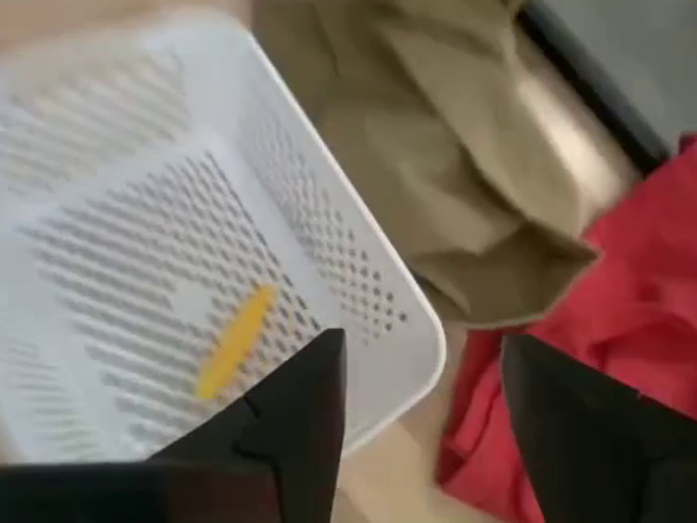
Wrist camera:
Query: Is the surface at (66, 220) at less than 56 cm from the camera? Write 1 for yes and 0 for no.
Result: 1
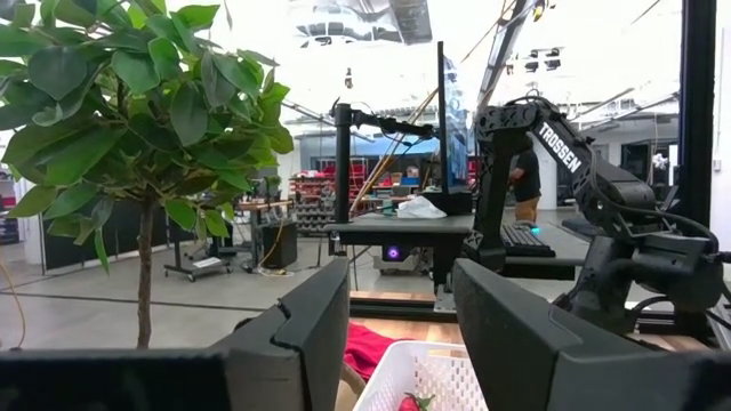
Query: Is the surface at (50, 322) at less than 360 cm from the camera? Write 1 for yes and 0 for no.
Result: 1
